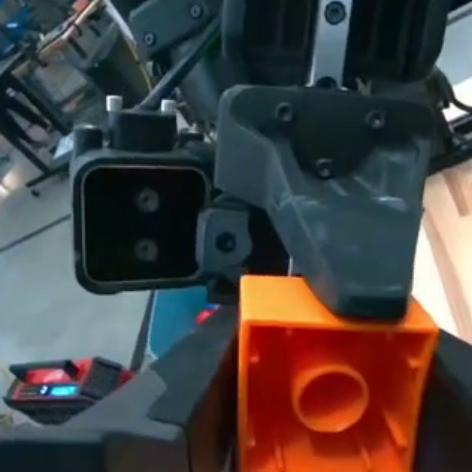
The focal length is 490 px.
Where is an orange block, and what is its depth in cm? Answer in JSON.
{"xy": [248, 404], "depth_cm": 8.3}
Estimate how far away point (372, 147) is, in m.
0.13
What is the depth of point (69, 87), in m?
4.84
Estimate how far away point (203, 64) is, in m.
0.21
